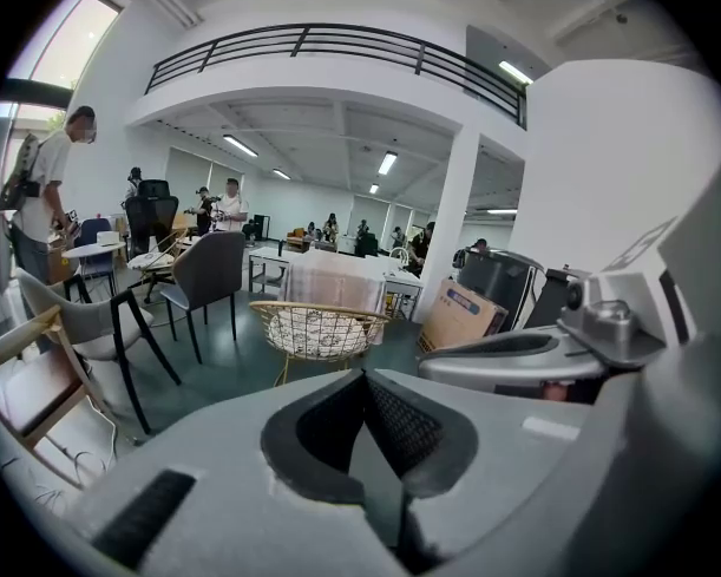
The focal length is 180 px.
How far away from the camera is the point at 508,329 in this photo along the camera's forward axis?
1.22m

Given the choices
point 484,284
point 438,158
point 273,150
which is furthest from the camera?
point 273,150

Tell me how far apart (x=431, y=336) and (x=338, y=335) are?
1.09 meters

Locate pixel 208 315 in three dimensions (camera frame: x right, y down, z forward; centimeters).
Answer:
(-135.4, 25.1, 130.8)

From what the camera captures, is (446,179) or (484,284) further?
(446,179)

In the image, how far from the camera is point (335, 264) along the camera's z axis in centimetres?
123.0

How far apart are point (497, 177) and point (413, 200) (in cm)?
302.9

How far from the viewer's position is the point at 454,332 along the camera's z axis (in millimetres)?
1260

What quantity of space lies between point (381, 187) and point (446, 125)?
4032 mm

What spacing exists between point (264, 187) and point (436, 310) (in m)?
6.54

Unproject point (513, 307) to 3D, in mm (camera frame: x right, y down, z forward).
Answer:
(1237, 162, 1170)

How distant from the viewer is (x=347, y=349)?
0.66 meters

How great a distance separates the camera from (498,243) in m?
4.27

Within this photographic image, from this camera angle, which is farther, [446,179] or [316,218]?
[316,218]

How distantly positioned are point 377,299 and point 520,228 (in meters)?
2.00

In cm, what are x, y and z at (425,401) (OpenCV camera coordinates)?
(2.6, 4.6, 6.3)

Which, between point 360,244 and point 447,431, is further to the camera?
point 360,244

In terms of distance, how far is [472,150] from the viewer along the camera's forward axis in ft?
4.66

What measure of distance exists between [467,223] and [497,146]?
416.8 cm

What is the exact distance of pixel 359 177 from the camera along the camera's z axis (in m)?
4.93

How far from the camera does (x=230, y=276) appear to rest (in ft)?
3.00

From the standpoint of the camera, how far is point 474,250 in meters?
1.35

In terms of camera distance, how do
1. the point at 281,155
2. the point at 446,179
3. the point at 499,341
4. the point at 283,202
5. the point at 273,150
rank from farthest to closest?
1. the point at 283,202
2. the point at 281,155
3. the point at 273,150
4. the point at 446,179
5. the point at 499,341
